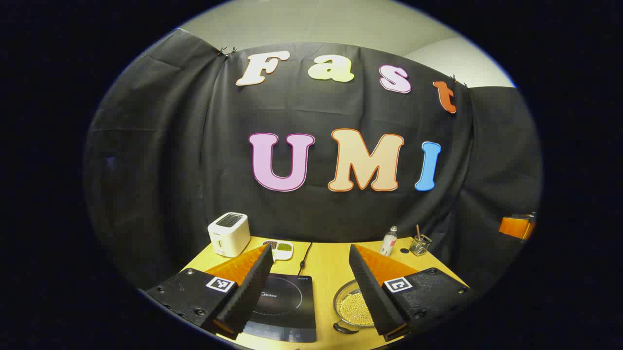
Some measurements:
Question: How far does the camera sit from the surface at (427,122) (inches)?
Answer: The distance from the camera to the surface at (427,122) is 23.5 inches.

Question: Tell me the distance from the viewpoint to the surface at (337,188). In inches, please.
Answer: The photo places the surface at (337,188) at a depth of 26.3 inches.

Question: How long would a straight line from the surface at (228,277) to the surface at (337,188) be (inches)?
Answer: The distance from the surface at (228,277) to the surface at (337,188) is 24.4 inches.

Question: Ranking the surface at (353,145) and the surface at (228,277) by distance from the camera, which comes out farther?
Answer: Between the surface at (353,145) and the surface at (228,277), the object deeper in the scene is the surface at (353,145).

